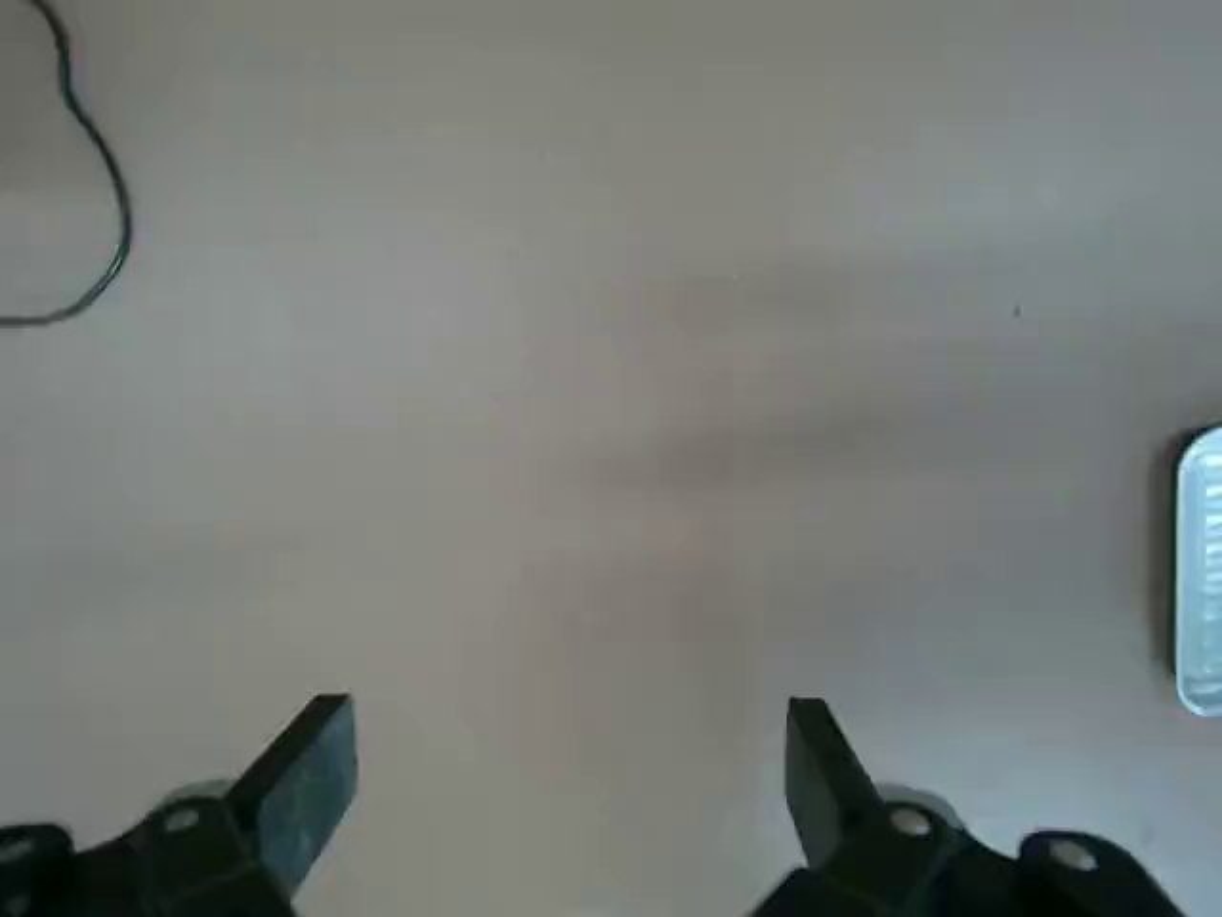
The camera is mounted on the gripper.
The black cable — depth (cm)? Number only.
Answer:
39.8
